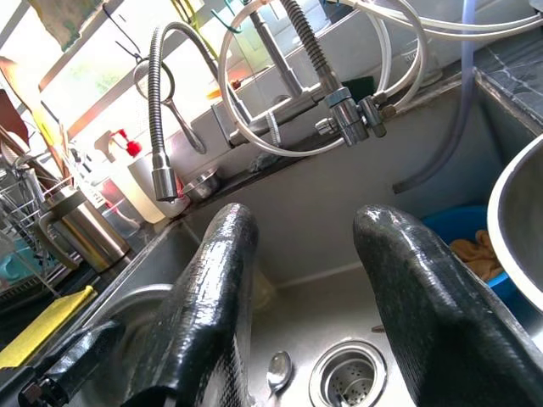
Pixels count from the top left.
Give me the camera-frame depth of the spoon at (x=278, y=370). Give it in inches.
19.4
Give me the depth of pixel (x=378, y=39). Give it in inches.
17.8
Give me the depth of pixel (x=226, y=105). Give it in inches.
20.3
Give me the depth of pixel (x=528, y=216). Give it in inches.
6.0
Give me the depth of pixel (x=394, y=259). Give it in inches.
2.9
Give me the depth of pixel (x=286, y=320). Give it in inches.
23.0
